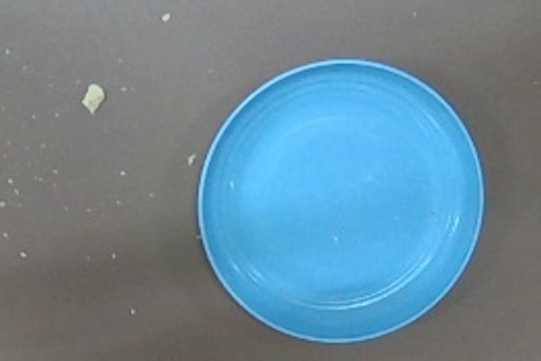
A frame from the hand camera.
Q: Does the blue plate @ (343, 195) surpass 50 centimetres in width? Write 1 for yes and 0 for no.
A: 0
